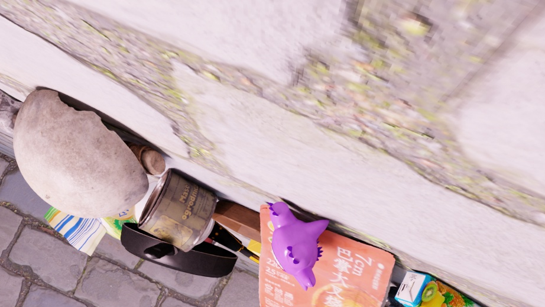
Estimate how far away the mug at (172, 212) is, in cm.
84.2
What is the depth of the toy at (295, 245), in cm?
58.0
